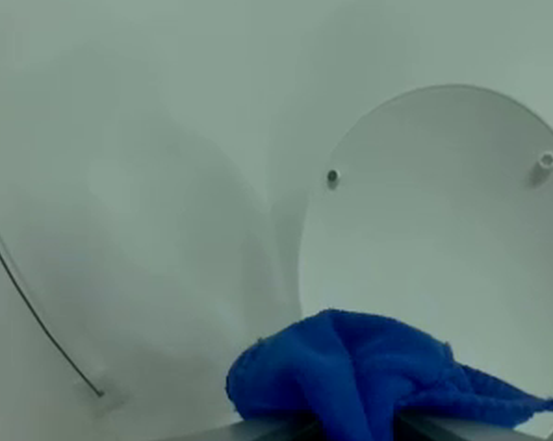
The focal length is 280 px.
Does this frame include the cloth? -> yes
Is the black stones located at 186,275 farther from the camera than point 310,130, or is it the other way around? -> no black stones in this image
checking depth order, the lid located at 450,226 or point 540,102 nearer the camera? -> the lid located at 450,226
